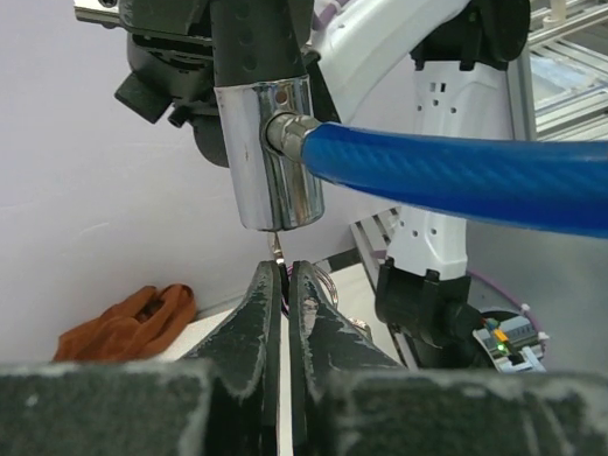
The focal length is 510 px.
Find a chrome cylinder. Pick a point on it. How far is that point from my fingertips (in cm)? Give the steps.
Where the fingertips would meet: at (288, 271), depth ≈ 14.9 cm
Chrome cylinder: at (278, 191), depth ≈ 12.1 cm
Ahead = object depth - fingertip depth = 12.1 - 14.9 = -2.8 cm
Right of the fingertips ≈ -0.2 cm
Down from the fingertips ≈ -2.2 cm
Straight-line distance = √(ahead² + right² + down²) = √((-2.8)² + (-0.2)² + (-2.2)²) = 3.6 cm
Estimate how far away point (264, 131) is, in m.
0.120
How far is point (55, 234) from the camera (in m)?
0.760
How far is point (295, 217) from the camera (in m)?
0.122
